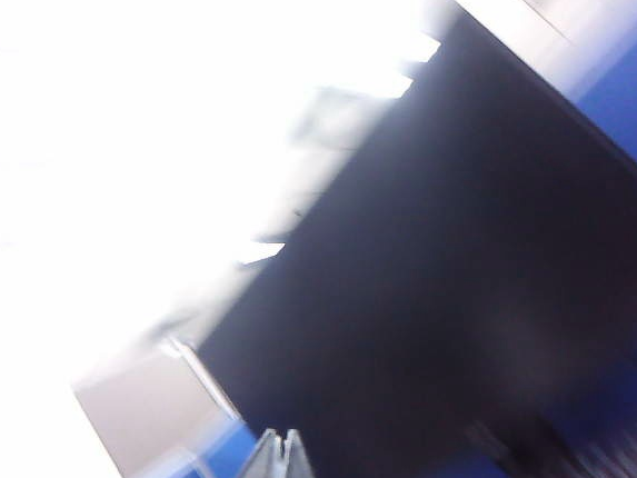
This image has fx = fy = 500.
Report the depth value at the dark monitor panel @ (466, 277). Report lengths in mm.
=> About 537 millimeters
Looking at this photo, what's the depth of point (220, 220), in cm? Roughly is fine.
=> About 300 centimeters
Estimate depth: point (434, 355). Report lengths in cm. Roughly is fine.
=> About 58 centimeters
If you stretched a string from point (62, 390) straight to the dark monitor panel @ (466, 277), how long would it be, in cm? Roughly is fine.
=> About 230 centimeters
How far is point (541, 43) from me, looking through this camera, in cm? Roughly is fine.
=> About 226 centimeters
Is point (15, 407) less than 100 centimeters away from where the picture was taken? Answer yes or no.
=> No
